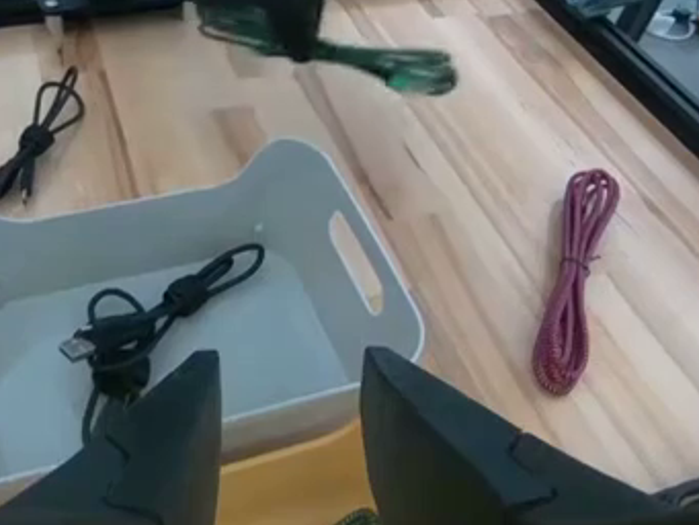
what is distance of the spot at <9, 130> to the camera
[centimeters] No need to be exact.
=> 40cm
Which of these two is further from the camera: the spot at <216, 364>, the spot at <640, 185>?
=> The spot at <640, 185>
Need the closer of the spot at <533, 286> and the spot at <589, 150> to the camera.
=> The spot at <533, 286>
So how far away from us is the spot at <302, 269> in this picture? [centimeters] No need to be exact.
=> 36cm
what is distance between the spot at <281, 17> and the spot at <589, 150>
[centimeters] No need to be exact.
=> 27cm
